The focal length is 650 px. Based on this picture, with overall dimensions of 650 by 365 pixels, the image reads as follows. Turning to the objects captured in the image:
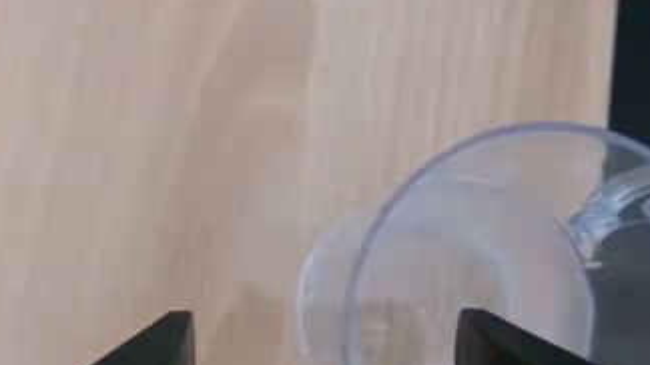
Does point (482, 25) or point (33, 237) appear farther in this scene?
point (482, 25)

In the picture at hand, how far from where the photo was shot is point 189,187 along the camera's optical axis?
0.179m

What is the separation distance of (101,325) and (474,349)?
11.0 centimetres

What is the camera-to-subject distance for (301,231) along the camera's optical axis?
0.181m

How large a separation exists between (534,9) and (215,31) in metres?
0.093

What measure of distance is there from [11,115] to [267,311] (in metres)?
0.090

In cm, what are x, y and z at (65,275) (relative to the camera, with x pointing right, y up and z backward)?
(-7.1, -2.5, -17.1)

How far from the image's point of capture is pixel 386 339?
0.608 feet

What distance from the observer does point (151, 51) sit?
0.184 meters

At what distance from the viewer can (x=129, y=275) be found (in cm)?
17.3

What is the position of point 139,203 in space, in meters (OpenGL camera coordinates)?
(-0.052, -0.006, -0.177)

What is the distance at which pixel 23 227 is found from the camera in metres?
0.171

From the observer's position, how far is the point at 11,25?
0.178 metres

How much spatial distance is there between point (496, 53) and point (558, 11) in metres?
0.024

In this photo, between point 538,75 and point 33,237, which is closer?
point 33,237

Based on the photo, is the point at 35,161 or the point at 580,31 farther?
the point at 580,31

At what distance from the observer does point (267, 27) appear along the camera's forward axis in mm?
189

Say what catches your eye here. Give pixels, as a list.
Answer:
- clear glass cup [542,245]
